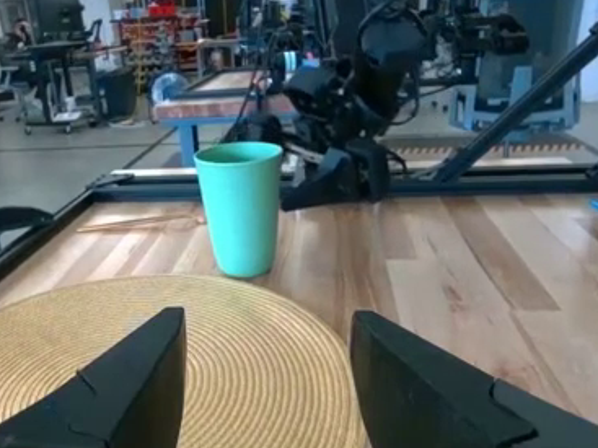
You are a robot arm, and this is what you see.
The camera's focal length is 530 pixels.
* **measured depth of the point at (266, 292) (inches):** 19.3
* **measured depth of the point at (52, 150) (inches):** 178.5
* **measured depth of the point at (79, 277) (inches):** 21.1
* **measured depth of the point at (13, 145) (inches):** 189.3
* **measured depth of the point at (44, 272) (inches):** 21.5
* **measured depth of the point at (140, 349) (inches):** 3.2
